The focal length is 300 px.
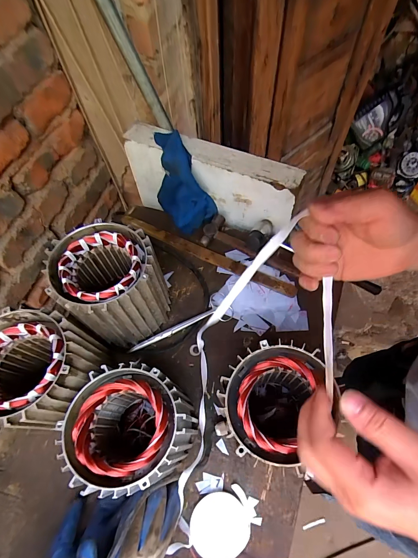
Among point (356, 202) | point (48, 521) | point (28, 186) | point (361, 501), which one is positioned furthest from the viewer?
point (28, 186)

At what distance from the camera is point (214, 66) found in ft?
2.037

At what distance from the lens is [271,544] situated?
0.352 metres

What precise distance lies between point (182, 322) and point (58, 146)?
0.404 meters

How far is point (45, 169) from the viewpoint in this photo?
24.12 inches

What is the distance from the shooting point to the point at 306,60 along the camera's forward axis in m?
0.696

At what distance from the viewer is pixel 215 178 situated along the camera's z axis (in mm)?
567

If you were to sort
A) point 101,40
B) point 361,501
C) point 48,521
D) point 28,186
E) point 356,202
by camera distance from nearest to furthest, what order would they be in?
point 361,501 < point 356,202 < point 48,521 < point 101,40 < point 28,186

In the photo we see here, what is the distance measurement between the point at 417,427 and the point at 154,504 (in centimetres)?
33.0

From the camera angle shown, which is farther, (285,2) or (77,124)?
(77,124)

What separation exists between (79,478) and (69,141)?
1.933ft

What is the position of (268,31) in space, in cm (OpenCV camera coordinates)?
(11.1, -42.3, 56.3)

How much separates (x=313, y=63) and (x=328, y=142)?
310 millimetres

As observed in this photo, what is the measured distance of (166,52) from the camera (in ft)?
1.806

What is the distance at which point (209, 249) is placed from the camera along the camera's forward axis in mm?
585

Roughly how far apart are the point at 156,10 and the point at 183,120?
9.42 inches

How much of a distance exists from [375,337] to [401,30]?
109.4 cm

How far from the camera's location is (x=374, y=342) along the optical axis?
1152 millimetres

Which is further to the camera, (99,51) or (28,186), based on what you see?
(28,186)

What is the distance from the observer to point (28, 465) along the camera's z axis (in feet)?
1.409

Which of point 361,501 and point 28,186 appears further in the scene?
point 28,186

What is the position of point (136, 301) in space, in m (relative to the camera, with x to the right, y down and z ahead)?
(-0.096, 0.036, 0.421)

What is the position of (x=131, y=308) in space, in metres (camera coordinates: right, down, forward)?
(-0.104, 0.045, 0.425)
